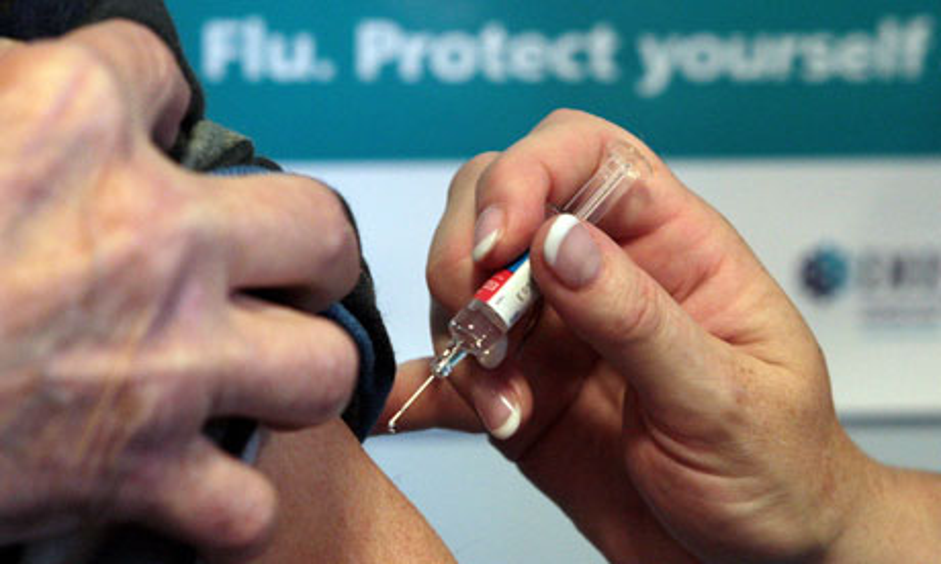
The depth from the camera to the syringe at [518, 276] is 0.360 metres.
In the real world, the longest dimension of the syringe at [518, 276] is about 0.095 metres.
